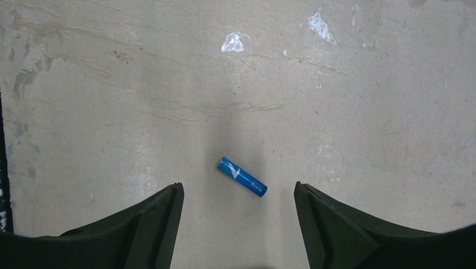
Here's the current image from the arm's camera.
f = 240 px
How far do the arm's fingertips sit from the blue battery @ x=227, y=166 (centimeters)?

4.0 cm.

